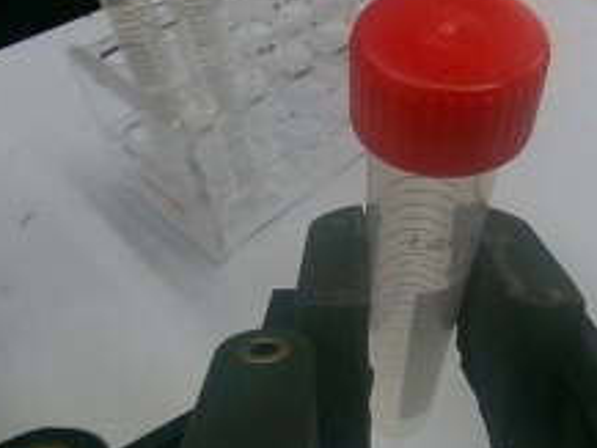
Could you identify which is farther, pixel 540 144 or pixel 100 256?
pixel 540 144

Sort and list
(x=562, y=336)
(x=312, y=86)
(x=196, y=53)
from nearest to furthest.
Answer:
(x=562, y=336) < (x=196, y=53) < (x=312, y=86)

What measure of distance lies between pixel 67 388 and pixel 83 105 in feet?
0.586

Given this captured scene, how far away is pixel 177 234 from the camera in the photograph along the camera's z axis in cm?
28.0

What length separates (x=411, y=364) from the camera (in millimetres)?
99

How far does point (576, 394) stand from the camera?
7.0 cm

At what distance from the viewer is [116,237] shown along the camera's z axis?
0.929 feet

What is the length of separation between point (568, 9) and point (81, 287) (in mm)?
340

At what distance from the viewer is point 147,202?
0.975 feet

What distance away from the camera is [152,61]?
230mm

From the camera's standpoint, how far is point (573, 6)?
38.6 centimetres

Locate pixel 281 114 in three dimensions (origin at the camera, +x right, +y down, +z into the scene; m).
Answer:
(-0.006, -0.049, 0.277)

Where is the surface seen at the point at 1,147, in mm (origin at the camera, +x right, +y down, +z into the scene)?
(-154, -39, 336)

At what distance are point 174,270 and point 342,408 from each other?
0.649 feet

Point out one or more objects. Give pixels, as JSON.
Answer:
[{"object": "red screw cap", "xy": [447, 70]}]

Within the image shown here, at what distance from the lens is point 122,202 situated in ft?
0.980

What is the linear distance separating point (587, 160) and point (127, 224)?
224 millimetres

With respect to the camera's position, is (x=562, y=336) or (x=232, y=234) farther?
(x=232, y=234)
